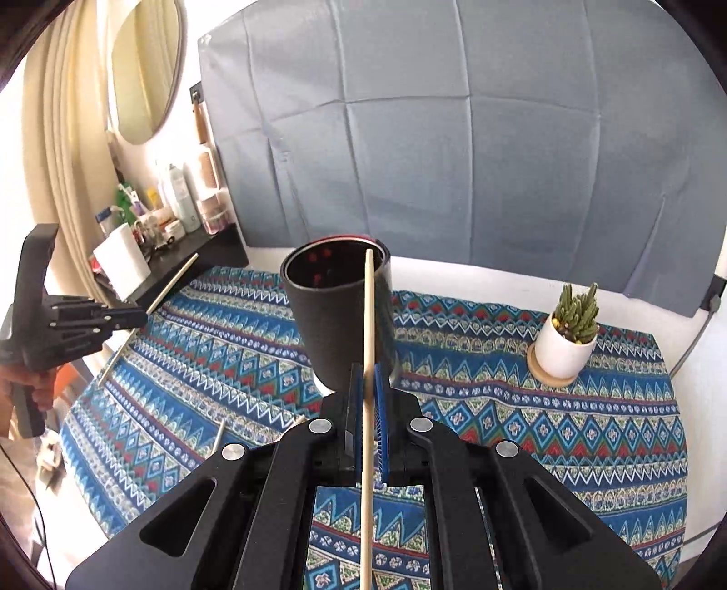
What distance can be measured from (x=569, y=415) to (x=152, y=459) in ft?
1.765

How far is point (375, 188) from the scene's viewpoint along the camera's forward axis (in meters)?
0.473

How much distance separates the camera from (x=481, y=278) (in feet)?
1.614

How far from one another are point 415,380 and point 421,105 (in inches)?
15.80

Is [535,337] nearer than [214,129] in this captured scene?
Yes

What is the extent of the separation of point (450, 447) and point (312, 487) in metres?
0.039

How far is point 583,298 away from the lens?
9.50 inches

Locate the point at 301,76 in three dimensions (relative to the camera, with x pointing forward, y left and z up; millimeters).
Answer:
(374, 111, 410)

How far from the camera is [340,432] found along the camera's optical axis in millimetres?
80

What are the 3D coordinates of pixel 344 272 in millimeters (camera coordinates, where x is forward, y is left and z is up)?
(318, 21, 34)

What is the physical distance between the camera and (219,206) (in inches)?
25.19

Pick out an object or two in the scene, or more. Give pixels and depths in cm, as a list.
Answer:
- paper roll (123, 266): 46.5 cm
- black cylindrical holder (339, 313): 23.9 cm
- white pot (568, 345): 24.8 cm

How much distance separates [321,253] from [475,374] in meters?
0.237

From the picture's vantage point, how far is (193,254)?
58.7 centimetres

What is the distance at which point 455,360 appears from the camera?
348mm

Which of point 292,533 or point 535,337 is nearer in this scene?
point 292,533

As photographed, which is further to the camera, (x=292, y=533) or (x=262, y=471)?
(x=262, y=471)

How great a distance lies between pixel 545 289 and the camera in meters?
0.442
